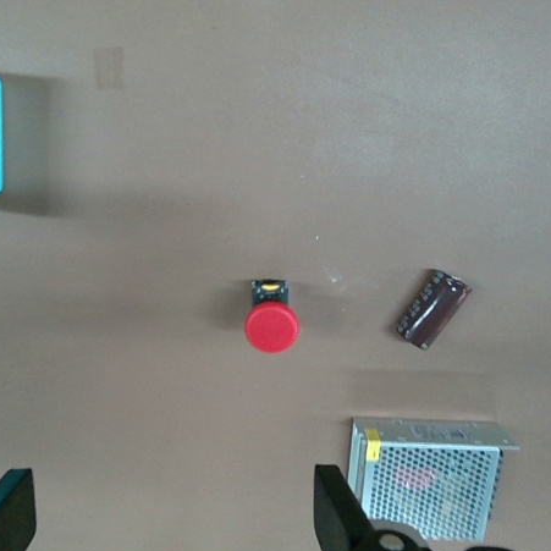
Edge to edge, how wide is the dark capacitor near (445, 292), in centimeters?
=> approx. 3.0 cm
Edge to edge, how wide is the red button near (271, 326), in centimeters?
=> approx. 3.8 cm
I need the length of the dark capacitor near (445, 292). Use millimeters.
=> approx. 60 mm
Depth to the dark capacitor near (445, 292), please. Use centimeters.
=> approx. 36.9 cm
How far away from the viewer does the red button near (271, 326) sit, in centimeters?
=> approx. 33.7 cm
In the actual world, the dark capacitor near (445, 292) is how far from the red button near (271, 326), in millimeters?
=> approx. 146 mm
